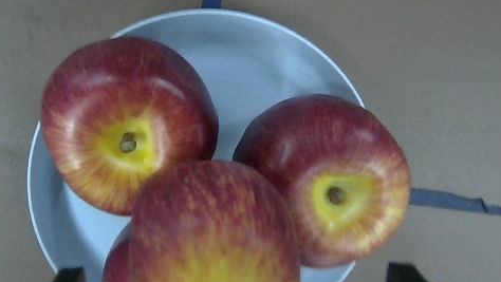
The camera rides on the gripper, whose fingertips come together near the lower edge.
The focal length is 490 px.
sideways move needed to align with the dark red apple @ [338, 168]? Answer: Right: 4 centimeters
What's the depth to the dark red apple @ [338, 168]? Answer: 20 centimeters
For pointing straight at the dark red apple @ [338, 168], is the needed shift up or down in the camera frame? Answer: Up
